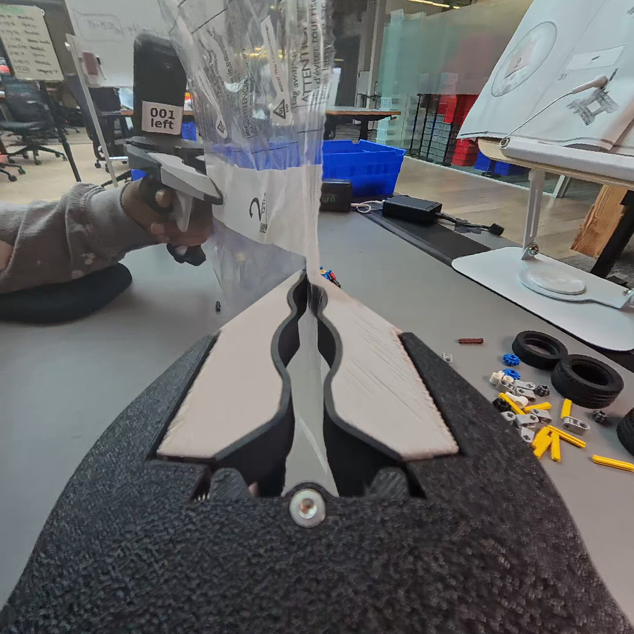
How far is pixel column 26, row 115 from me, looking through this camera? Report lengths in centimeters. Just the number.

401.9

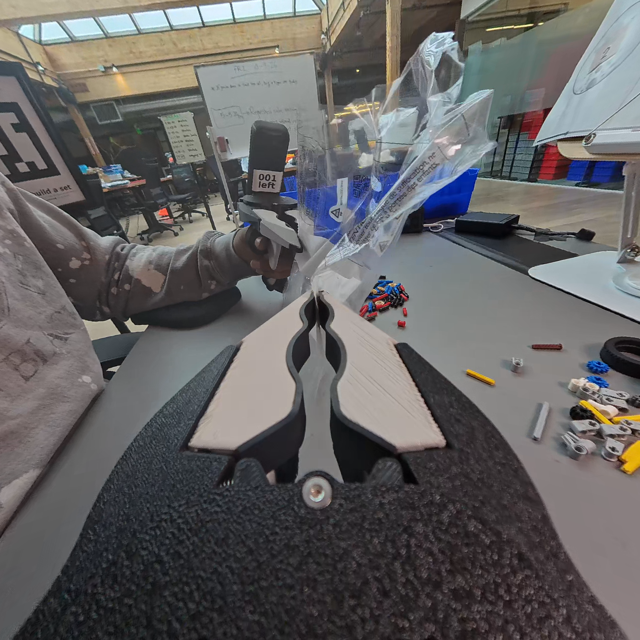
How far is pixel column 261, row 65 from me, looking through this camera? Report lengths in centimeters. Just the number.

199.6

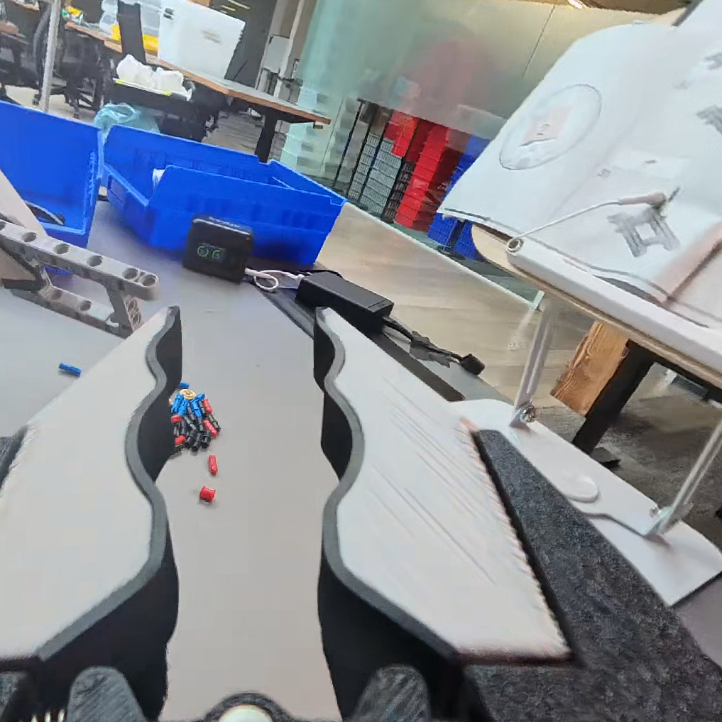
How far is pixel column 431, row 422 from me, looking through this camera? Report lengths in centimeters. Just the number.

10.1

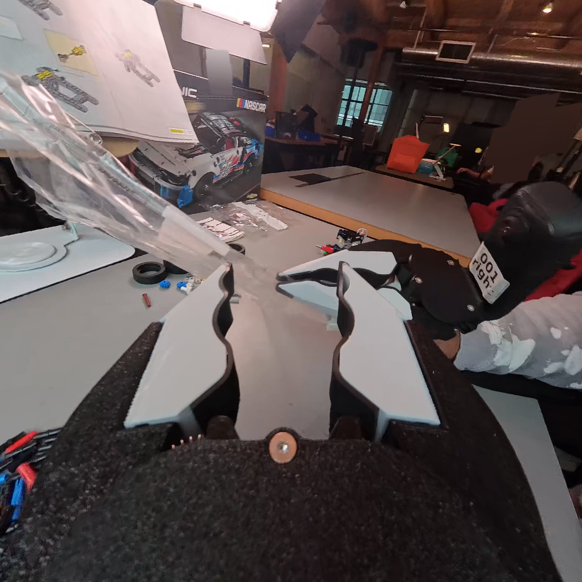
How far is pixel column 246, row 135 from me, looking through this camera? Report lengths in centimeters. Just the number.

60.2

